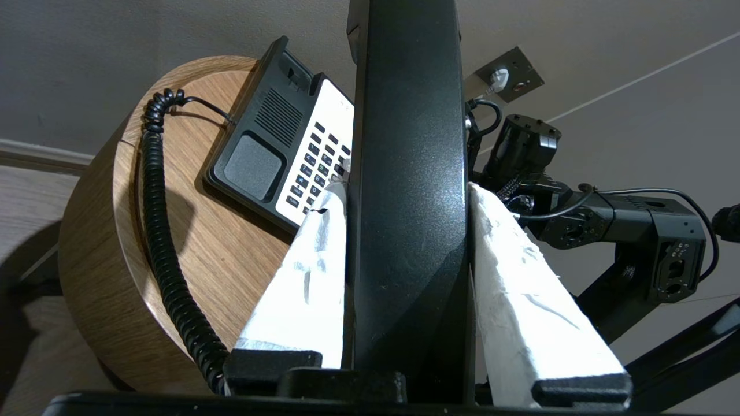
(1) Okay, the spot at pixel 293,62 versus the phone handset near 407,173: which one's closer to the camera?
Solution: the phone handset near 407,173
